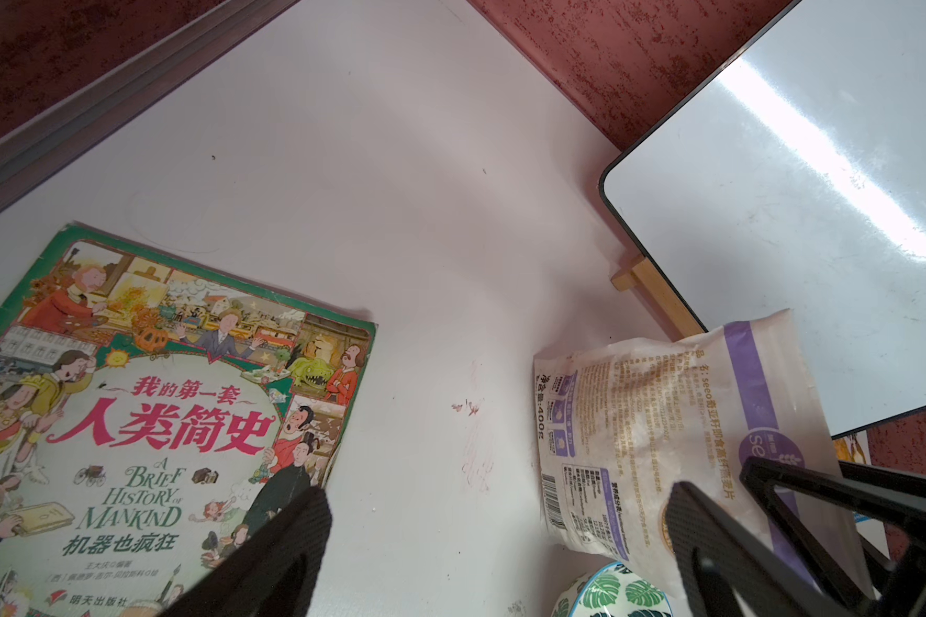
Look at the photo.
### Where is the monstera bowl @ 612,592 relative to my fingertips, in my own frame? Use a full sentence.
Expressed in the hand's own frame, the displacement to the monstera bowl @ 612,592 is 9.7 centimetres right, 25.5 centimetres down and 10.1 centimetres forward.

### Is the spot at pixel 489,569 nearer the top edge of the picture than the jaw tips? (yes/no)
No.

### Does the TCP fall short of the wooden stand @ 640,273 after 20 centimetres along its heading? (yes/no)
yes

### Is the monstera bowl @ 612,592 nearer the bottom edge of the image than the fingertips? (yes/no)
Yes.

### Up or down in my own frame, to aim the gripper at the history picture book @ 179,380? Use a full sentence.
In gripper coordinates, pointing straight at the history picture book @ 179,380 requires the gripper to move down.

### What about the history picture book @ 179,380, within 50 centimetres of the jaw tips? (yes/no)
yes

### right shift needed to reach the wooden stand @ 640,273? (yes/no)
yes

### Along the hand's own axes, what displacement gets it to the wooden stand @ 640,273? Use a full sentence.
The fingertips will meet the wooden stand @ 640,273 after a gripper-frame move of 15.9 centimetres right, 6.5 centimetres down and 30.4 centimetres forward.

